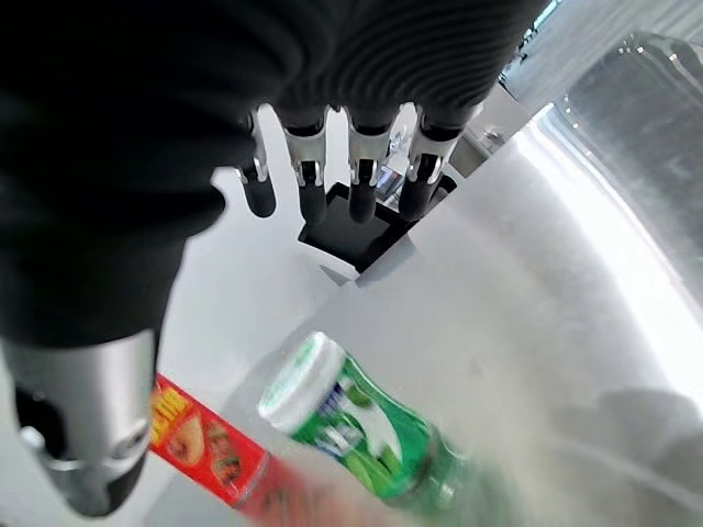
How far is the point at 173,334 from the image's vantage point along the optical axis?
0.715m

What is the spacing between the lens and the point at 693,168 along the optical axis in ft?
0.896

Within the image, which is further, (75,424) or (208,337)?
(208,337)

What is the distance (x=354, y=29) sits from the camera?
6.5 cm

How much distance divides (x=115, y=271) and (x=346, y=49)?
6.1 cm

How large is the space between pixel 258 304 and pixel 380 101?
2.439 ft

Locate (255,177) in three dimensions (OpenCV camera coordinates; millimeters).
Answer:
(-42, -54, 183)

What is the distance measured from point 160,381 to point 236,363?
0.355 m

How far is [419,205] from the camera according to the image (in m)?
0.190

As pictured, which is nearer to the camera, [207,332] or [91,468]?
[91,468]

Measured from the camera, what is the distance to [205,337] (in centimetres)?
73.9

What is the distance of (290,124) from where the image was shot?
0.524 ft

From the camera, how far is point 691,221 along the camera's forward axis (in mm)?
247

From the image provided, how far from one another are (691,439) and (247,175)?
27.0 cm

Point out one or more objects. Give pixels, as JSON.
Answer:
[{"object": "green can", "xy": [364, 422]}]

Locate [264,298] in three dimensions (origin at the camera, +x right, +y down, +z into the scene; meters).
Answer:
(-0.165, 0.042, 0.808)

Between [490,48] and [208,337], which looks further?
[208,337]

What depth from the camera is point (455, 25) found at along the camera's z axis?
6.6 cm
